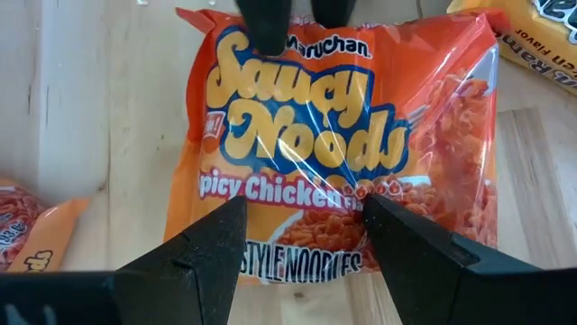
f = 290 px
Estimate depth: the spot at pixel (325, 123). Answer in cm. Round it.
I'd say 10 centimetres.
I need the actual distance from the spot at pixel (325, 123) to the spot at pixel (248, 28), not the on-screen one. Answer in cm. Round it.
Just about 4 centimetres.
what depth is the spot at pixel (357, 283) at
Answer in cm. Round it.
I'd estimate 11 centimetres.
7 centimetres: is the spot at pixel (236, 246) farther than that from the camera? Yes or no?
Yes
